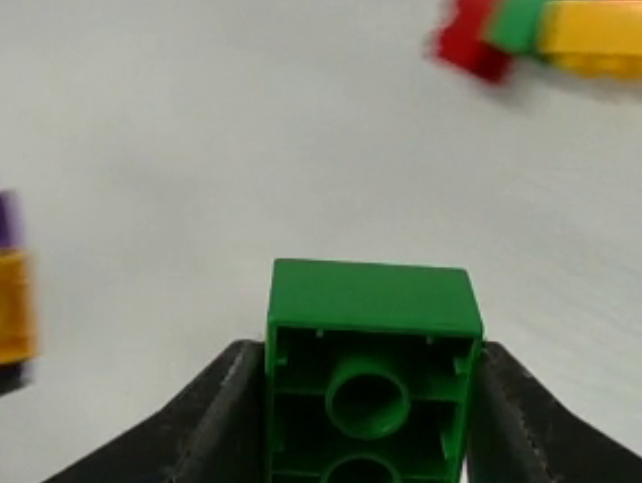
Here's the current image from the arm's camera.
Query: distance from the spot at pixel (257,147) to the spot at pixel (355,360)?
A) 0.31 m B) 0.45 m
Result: A
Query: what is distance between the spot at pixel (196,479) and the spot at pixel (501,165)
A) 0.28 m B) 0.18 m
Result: A
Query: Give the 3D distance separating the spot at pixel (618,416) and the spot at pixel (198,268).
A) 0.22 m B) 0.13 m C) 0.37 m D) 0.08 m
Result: A
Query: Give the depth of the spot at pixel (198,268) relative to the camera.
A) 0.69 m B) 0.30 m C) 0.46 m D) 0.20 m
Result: C
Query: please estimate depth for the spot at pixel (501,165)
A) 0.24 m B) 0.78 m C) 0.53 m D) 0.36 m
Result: D
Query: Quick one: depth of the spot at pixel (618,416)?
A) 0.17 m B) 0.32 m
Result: B
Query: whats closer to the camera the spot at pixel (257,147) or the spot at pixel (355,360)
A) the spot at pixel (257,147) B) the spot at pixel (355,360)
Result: B
